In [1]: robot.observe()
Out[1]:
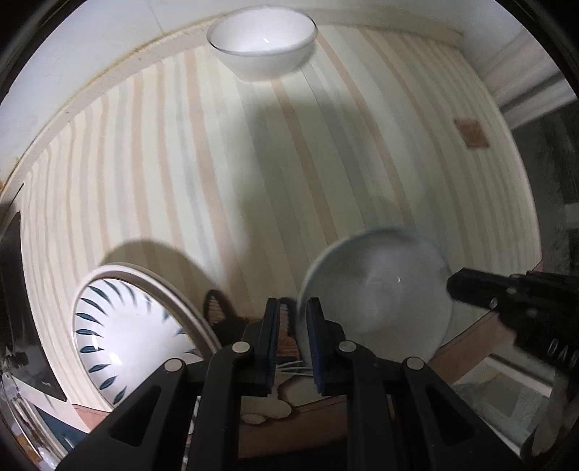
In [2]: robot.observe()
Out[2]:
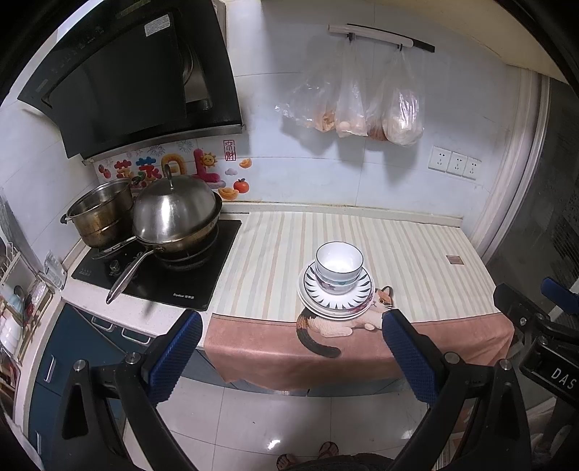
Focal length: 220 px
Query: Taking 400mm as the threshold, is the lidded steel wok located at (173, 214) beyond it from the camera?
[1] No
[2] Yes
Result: 2
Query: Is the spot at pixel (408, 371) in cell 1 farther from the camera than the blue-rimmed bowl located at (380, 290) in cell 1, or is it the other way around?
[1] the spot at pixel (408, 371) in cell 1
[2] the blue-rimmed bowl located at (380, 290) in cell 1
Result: 2
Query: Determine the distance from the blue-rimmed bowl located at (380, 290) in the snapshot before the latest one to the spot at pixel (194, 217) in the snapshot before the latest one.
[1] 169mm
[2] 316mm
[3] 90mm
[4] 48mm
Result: 1
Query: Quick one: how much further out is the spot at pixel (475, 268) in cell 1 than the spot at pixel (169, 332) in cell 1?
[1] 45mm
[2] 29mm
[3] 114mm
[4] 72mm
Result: 1
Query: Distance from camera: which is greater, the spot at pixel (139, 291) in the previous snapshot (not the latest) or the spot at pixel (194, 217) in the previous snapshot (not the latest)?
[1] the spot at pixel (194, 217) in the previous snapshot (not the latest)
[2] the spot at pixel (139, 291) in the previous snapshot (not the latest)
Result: 1
